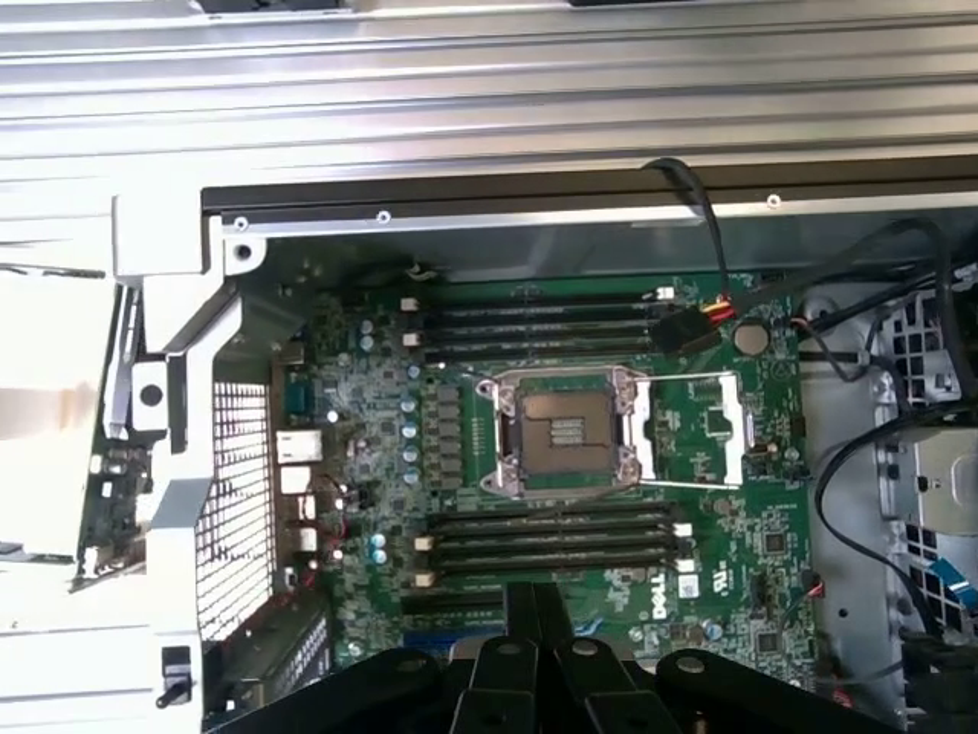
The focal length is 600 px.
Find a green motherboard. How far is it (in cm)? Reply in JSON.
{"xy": [514, 436], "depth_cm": 35.7}
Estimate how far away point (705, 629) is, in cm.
35.3
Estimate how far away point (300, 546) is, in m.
0.339
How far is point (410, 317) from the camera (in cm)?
35.0
